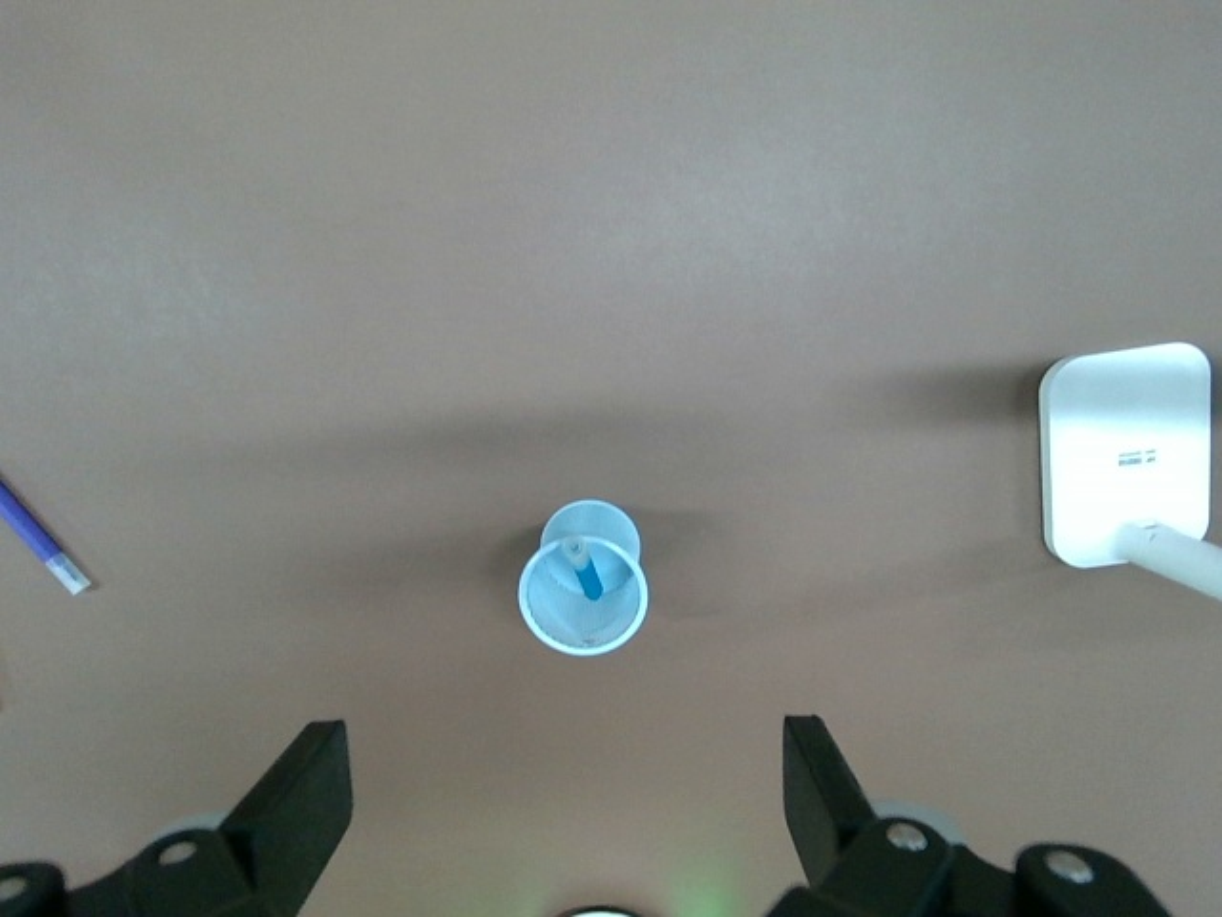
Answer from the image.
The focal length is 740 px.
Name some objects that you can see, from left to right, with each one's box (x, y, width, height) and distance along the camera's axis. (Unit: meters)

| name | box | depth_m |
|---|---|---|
| blue marker | [0, 480, 92, 114] | 0.611 |
| light blue plastic cup | [519, 501, 130, 156] | 0.606 |
| blue marker | [561, 537, 42, 65] | 0.561 |
| white lamp base | [1039, 344, 172, 223] | 0.553 |

